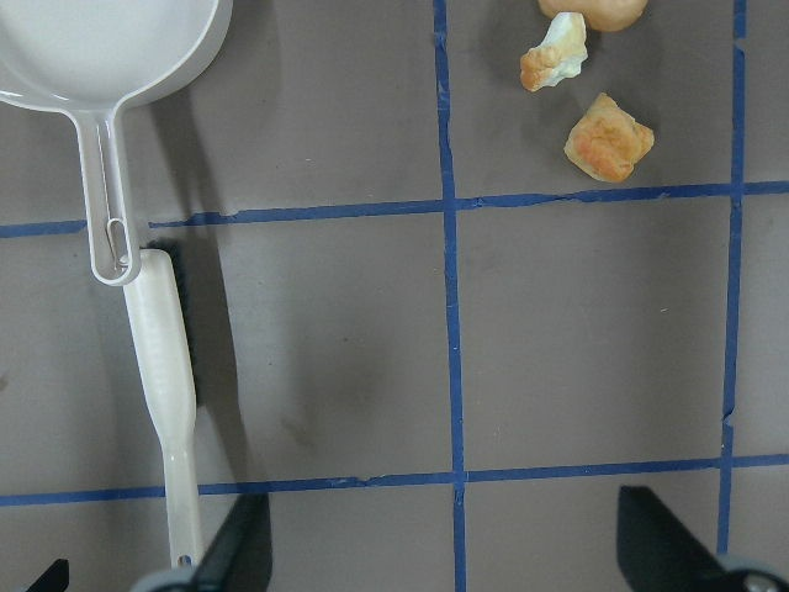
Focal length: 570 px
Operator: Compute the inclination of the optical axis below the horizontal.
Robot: About 81°.
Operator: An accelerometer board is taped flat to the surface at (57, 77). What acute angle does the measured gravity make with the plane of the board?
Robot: About 89°.
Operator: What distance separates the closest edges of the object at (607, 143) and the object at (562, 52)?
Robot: About 2.7 centimeters.
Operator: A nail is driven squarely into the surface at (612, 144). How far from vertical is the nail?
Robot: About 5°.
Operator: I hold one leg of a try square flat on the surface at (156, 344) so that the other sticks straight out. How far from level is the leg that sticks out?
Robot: About 87°.
